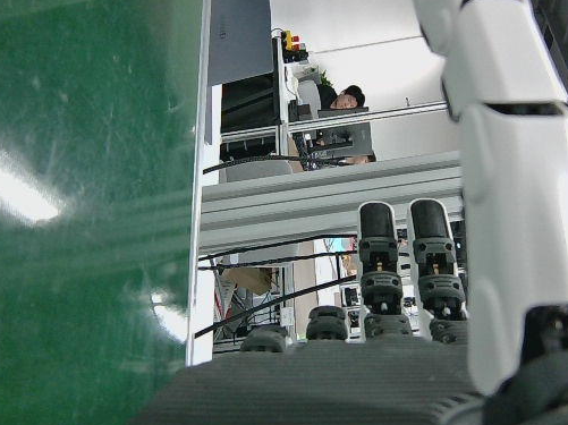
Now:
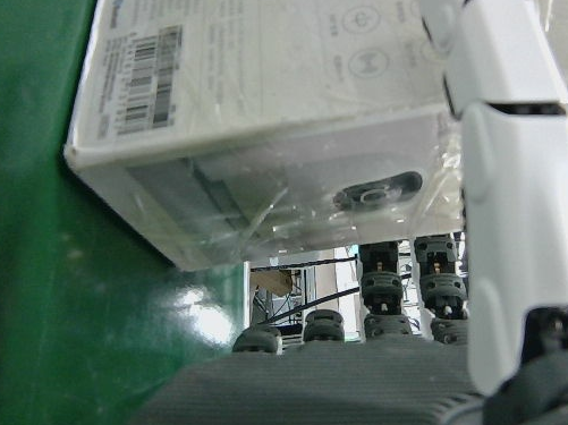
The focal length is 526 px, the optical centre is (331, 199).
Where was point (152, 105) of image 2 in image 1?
moved
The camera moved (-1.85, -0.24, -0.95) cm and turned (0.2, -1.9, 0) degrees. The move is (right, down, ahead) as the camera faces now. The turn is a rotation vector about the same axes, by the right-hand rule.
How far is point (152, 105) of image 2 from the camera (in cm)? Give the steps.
Same point in image 1: it moved, so can't triangulate
Depth ≈ 16.4 cm
